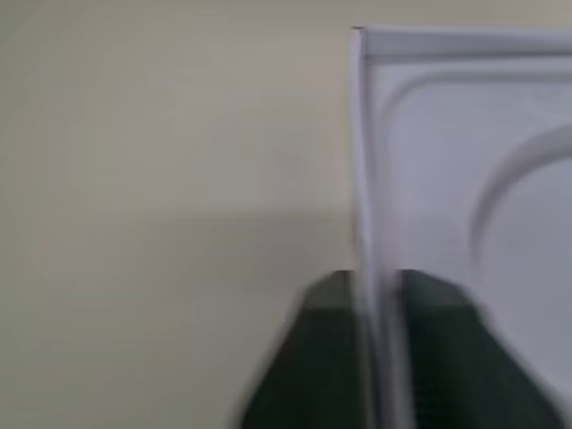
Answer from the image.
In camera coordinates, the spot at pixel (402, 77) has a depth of 11.7 cm.
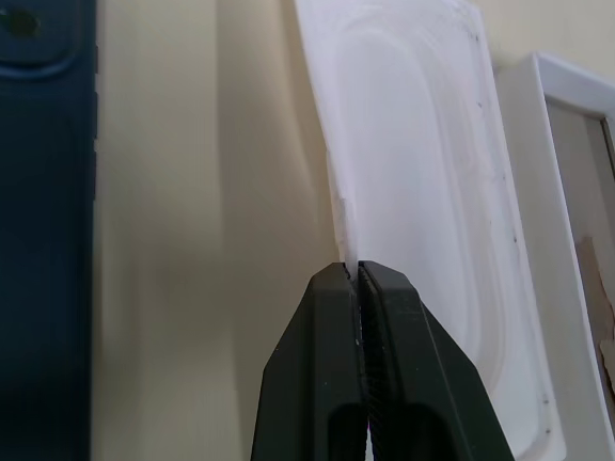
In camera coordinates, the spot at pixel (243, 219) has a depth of 11.7 cm.
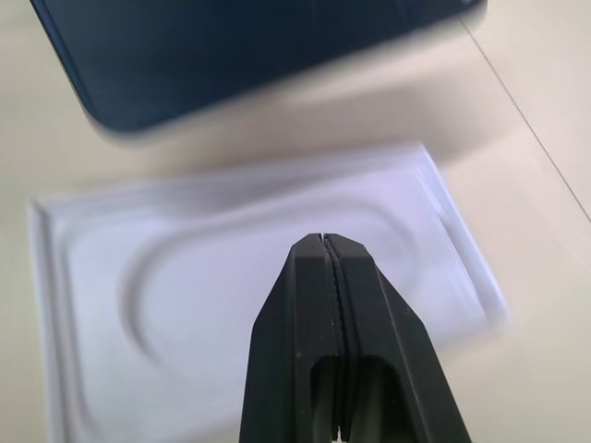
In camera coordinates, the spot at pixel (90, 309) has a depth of 13.9 cm.
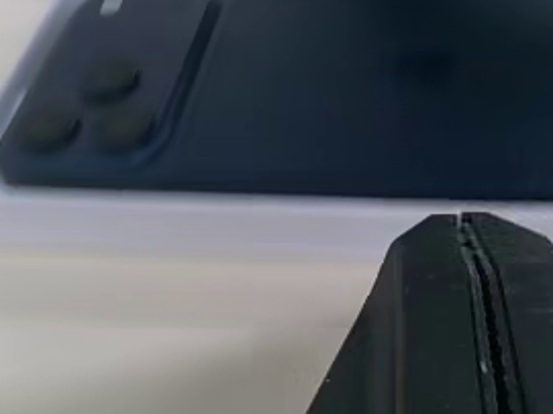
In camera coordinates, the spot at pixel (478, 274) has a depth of 7.5 cm.
